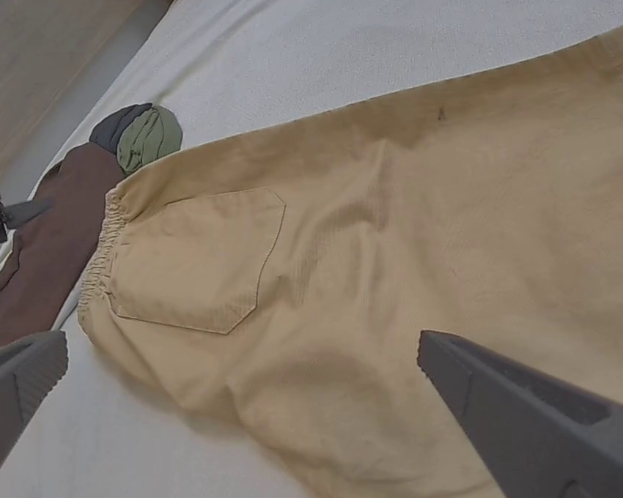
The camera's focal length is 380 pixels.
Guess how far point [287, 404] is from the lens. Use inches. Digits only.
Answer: 8.1
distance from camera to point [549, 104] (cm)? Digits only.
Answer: 20.7
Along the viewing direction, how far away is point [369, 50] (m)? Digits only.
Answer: 0.346
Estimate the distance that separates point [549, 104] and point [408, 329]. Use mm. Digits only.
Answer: 156
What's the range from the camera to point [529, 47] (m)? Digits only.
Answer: 0.242
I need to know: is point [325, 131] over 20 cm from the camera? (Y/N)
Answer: Y
